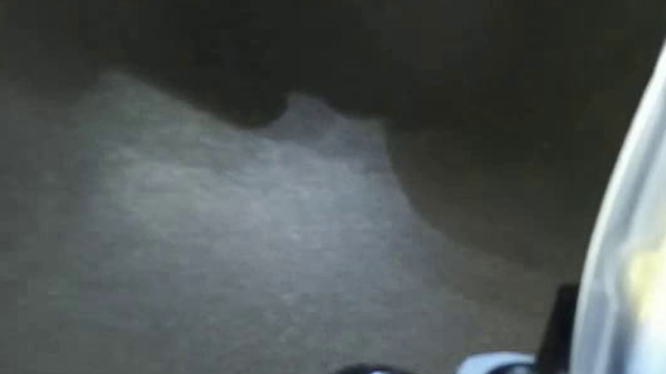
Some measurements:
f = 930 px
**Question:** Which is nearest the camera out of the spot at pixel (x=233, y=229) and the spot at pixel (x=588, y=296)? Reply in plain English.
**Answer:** Checking the spot at pixel (x=233, y=229) against the spot at pixel (x=588, y=296), the one with less depth is the spot at pixel (x=588, y=296).

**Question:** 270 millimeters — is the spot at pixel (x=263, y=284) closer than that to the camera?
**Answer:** Yes

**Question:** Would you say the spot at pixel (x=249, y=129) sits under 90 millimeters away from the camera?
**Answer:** No

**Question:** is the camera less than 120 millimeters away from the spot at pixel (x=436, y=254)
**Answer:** No

